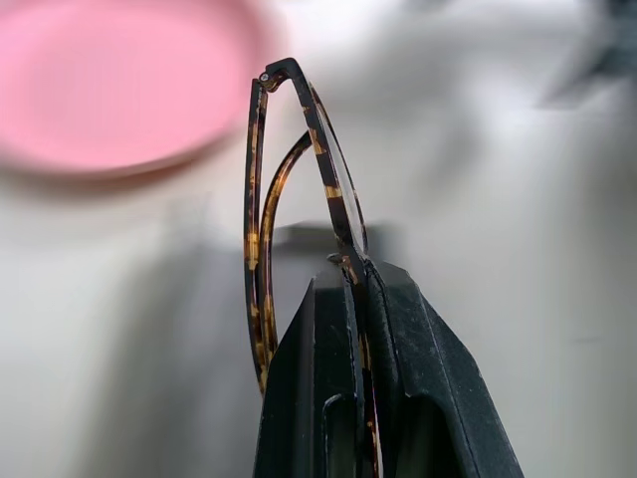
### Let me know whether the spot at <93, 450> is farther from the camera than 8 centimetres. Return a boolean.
True

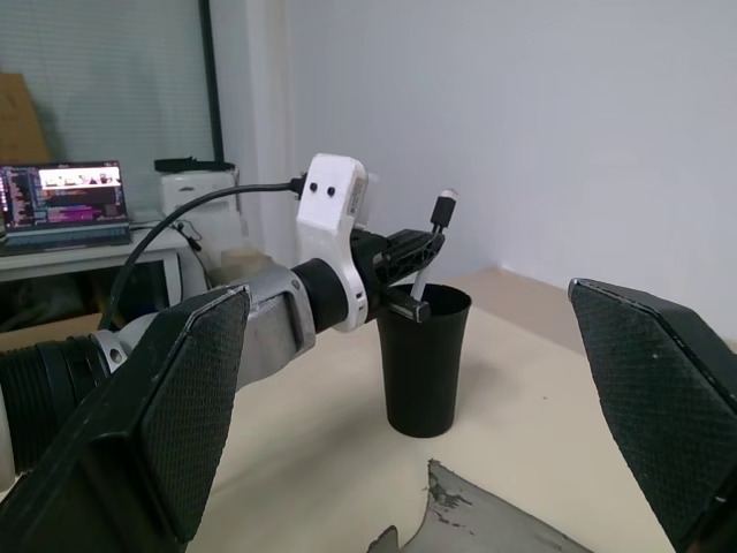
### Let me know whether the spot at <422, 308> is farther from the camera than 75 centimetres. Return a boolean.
False

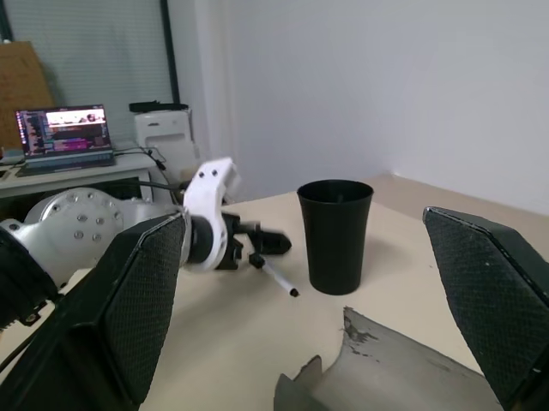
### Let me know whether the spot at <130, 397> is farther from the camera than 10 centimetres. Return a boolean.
False

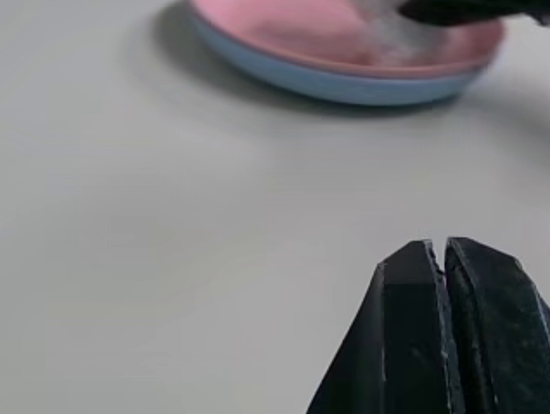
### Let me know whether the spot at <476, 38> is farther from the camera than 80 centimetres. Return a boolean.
False

